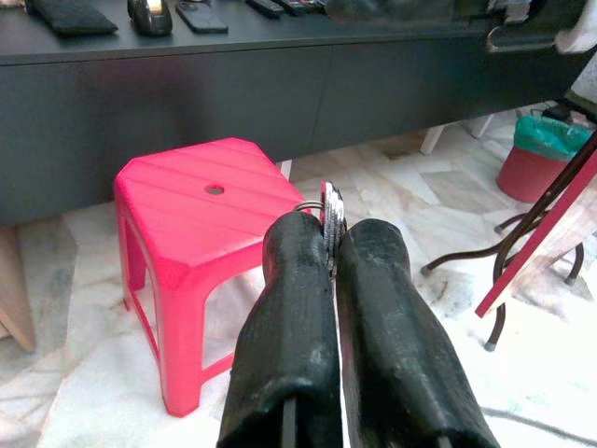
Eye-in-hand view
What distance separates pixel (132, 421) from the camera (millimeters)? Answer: About 766 mm from the camera.
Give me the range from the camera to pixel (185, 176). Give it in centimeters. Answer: Approximately 64.7 cm.
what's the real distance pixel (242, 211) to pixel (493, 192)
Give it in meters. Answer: 1.282 m or so.
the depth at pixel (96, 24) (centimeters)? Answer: 68.3 cm or so.
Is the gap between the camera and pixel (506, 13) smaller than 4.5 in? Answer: No
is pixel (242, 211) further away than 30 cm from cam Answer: Yes
